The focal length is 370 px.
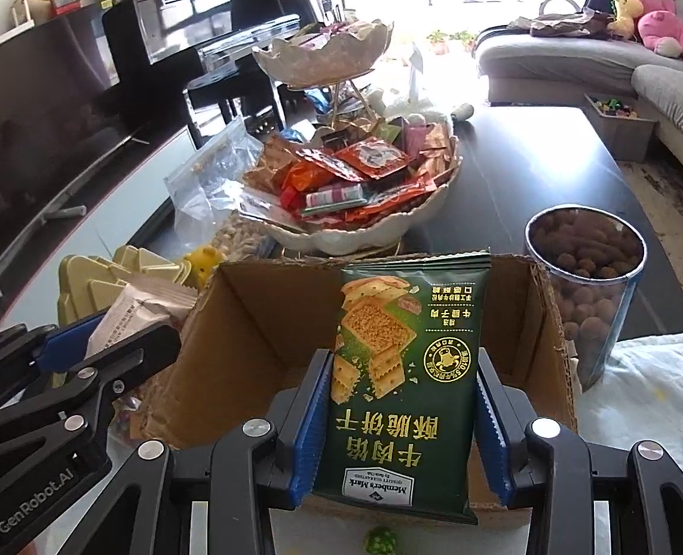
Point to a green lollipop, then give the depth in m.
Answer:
[383,543], 0.215 m

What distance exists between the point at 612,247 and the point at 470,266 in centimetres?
21.2

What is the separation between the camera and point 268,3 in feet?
6.75

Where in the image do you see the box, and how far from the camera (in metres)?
(251, 325), 0.315 metres

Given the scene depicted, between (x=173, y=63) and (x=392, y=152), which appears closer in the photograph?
(x=392, y=152)

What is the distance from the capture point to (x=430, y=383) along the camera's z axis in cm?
9.9

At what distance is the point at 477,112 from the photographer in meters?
0.77

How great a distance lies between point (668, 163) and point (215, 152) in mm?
1687

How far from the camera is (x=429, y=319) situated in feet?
0.35

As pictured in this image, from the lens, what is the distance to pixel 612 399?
249mm

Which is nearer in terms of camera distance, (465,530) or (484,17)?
(465,530)

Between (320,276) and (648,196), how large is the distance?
1351 mm

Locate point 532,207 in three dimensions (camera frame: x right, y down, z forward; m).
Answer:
(0.273, -0.101, 0.473)

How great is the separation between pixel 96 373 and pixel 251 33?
6.457 feet

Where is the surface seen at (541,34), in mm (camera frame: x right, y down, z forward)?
(925, -1186, 1306)

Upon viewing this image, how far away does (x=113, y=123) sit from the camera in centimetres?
150.8

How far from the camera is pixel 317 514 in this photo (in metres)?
0.26

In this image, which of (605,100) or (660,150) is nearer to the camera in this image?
(660,150)

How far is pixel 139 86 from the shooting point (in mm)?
1392
